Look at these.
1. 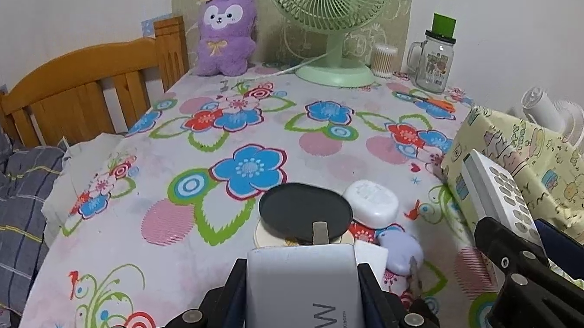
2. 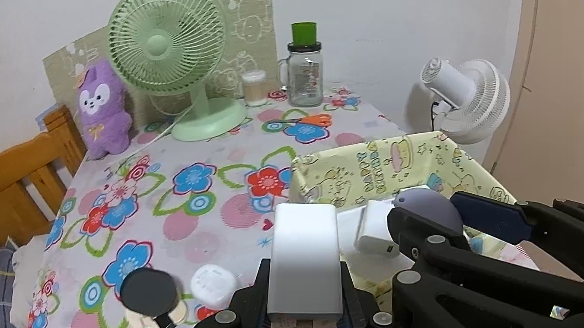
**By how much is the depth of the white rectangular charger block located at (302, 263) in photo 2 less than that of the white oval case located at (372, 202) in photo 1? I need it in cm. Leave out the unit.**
13.3

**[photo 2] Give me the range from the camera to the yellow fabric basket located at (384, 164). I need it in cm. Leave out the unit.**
28.8

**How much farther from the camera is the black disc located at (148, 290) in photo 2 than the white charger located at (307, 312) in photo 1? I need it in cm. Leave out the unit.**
14.2

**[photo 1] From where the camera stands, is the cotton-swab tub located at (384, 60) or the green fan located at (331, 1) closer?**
green fan

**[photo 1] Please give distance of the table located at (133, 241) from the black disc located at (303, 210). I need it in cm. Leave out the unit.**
15.8

